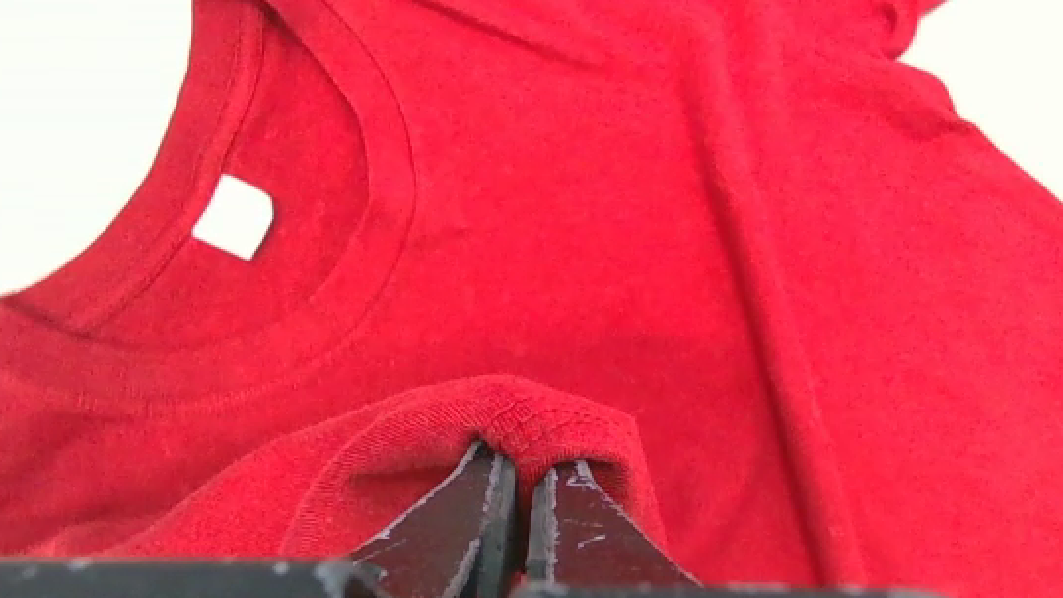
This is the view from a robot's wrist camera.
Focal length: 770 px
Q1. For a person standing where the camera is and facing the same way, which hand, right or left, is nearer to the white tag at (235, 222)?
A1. Left

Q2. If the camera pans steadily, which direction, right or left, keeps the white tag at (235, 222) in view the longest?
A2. Left

